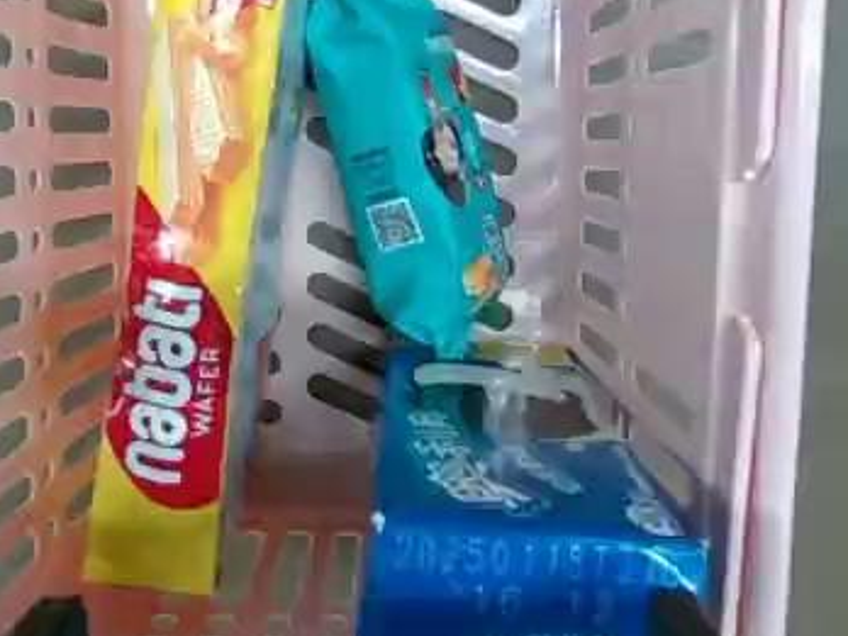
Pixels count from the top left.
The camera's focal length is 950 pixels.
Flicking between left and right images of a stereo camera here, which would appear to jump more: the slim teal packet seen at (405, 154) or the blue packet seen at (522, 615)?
the blue packet
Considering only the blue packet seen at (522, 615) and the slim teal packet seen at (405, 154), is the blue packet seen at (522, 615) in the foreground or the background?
the foreground
